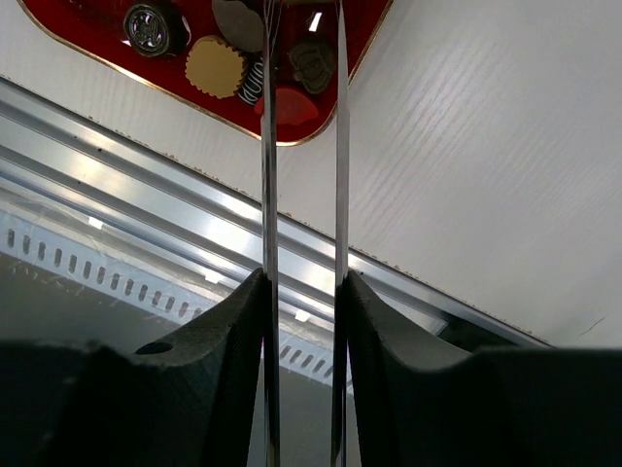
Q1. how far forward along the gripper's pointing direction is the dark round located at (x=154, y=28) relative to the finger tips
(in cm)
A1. 11.2 cm

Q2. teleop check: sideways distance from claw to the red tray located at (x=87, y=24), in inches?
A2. Left: 4.5 in

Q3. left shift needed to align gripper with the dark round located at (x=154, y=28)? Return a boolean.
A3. True

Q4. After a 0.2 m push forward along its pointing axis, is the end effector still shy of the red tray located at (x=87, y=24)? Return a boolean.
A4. False

